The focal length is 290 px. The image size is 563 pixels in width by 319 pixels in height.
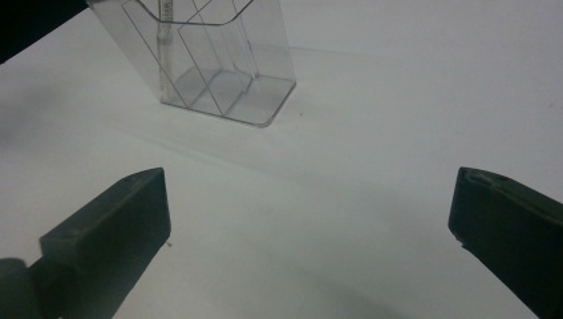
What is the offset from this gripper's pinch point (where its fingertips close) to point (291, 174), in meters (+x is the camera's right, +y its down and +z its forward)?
(-0.002, 0.004, 0.082)

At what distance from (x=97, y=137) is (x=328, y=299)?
0.252 metres

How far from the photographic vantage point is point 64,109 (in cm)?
31.7

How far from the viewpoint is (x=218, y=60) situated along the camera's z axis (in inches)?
7.30

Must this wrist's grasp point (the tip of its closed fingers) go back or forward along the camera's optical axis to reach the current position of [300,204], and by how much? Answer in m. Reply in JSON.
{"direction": "forward", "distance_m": 0.067}

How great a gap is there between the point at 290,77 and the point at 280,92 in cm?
1.8

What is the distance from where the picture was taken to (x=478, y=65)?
215 mm

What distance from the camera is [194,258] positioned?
174 millimetres

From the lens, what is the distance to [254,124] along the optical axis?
231mm

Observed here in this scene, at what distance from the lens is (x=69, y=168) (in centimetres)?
25.3

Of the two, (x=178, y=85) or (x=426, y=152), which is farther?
(x=178, y=85)

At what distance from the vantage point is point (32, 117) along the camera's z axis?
0.322m

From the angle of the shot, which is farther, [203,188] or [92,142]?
[92,142]

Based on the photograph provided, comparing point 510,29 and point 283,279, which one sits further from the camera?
point 510,29

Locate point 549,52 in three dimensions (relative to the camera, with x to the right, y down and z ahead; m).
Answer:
(0.193, -0.077, 0.208)

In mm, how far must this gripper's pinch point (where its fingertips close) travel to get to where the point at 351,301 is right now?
74

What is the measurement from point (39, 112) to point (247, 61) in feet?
0.956

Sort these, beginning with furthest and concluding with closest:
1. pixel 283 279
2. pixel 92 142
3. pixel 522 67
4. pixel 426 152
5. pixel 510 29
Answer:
1. pixel 92 142
2. pixel 510 29
3. pixel 522 67
4. pixel 426 152
5. pixel 283 279

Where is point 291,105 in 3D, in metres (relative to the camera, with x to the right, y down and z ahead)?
(0.009, -0.043, 0.236)

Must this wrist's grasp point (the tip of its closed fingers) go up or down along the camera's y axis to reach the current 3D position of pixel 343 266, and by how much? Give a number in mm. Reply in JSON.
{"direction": "down", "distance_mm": 50}

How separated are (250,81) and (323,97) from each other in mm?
68

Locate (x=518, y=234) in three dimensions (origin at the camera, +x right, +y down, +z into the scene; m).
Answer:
(0.056, 0.018, 0.068)

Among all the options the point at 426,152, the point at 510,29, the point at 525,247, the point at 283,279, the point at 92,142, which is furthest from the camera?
the point at 92,142

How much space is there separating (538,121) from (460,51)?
0.084 meters

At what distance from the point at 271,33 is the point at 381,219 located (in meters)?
0.140

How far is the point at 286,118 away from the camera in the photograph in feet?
0.748

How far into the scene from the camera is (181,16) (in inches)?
9.43
